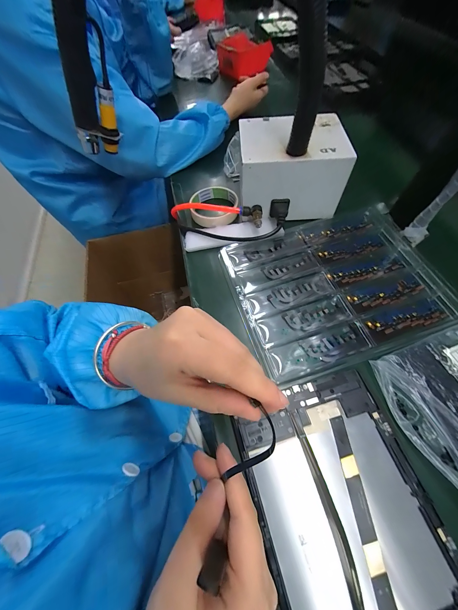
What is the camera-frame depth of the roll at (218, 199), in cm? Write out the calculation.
Edges: (189, 201), (238, 201)
Actual size parallel to the image plane ≈ 8.6 cm
Size in the image = 238 - 189 = 49 px
Focal length ≈ 230 px
Depth = focal length * actual size / size in the image = 230 * 8.6 / 49 = 40.4 cm
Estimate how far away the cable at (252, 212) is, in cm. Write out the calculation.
Edges: (172, 216), (288, 210)
Actual size parallel to the image plane ≈ 18.6 cm
Size in the image = sqrt((288 - 172)^2 + (216 - 210)^2) = 116 px
Depth = focal length * actual size / size in the image = 230 * 18.6 / 116 = 36.9 cm
